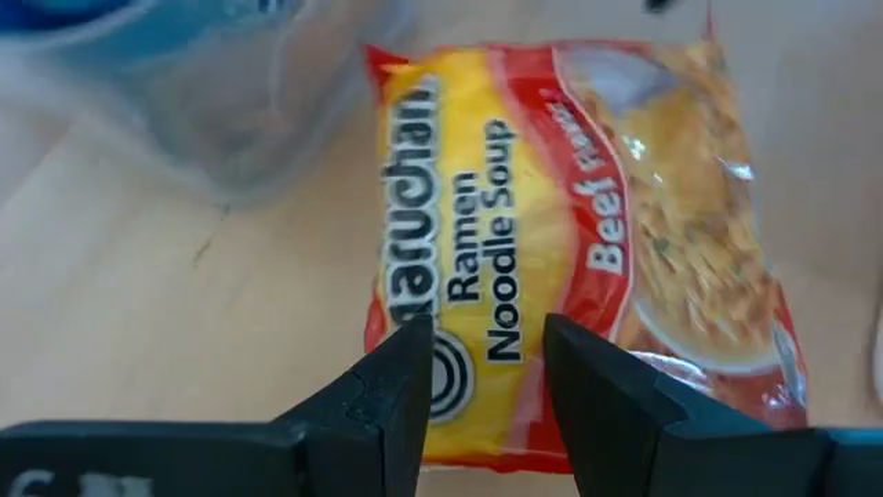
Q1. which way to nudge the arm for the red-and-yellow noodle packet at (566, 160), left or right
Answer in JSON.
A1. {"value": "right"}

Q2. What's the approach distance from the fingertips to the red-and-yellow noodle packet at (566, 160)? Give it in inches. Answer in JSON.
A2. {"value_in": 1.1}

